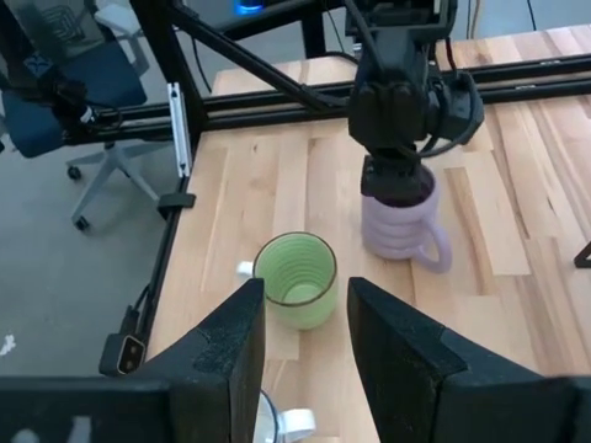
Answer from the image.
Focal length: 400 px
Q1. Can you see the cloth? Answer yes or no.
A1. no

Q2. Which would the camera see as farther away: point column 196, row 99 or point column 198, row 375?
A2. point column 196, row 99

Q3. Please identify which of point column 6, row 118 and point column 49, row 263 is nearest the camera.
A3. Point column 6, row 118 is nearer.

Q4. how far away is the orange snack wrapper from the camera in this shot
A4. This image doesn't seem to have an orange snack wrapper in it.

